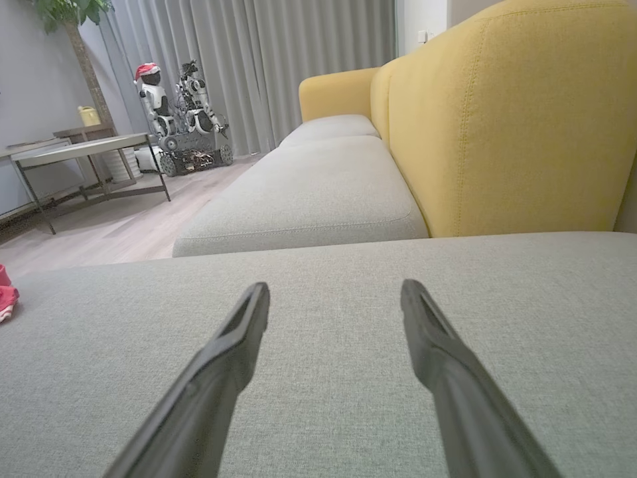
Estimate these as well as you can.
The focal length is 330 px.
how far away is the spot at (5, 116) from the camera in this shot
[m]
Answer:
2.467 meters
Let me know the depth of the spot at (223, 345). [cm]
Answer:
8.0 centimeters
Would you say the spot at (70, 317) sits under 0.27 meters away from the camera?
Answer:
no
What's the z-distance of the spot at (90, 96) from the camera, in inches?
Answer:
126.3 inches
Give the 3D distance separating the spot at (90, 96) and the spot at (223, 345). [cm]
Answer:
402.3 centimeters
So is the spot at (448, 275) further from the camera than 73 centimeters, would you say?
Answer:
no
